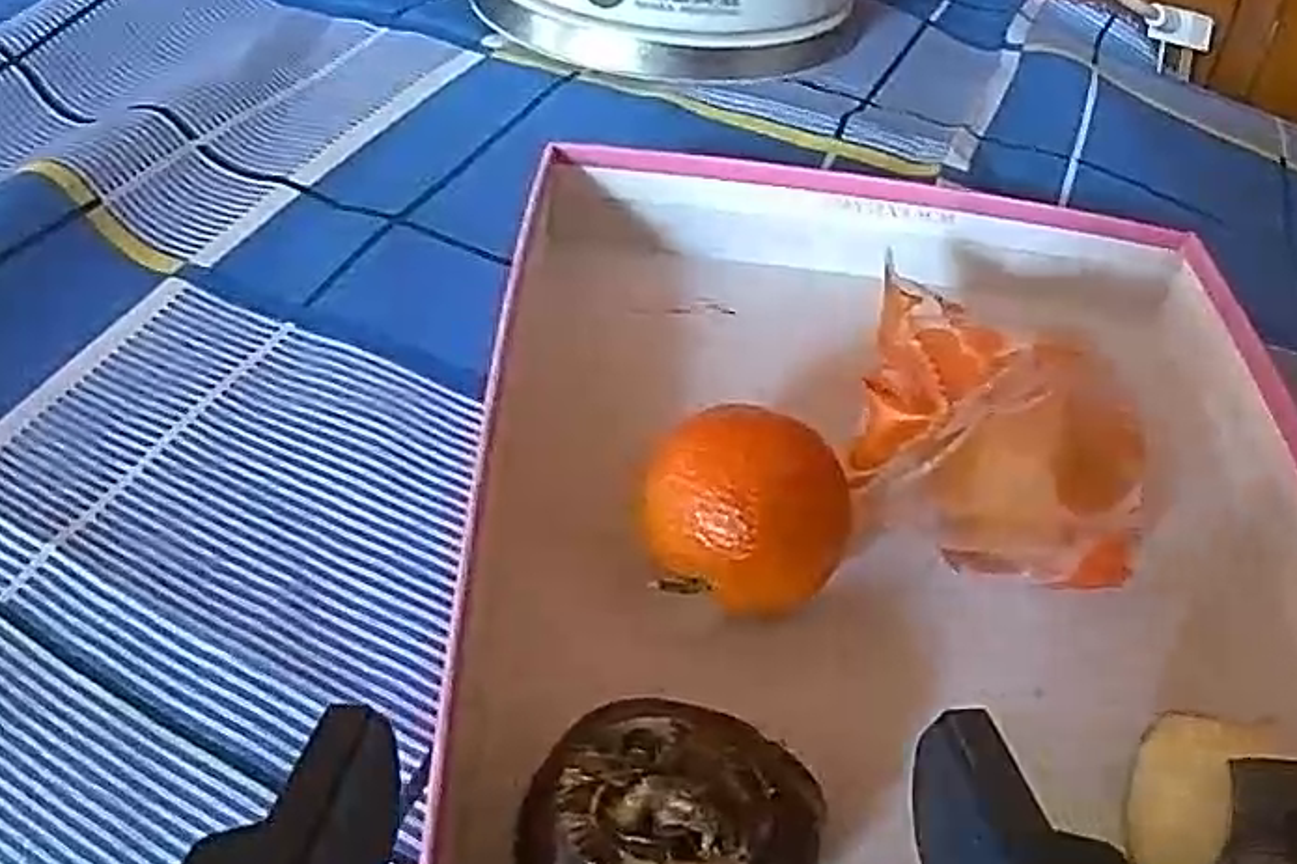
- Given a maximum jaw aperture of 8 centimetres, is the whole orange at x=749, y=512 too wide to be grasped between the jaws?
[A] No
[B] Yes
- A
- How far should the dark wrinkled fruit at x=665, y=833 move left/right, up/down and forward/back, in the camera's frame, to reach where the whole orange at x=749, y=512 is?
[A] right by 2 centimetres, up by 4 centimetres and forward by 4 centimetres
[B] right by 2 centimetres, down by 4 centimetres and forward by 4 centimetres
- A
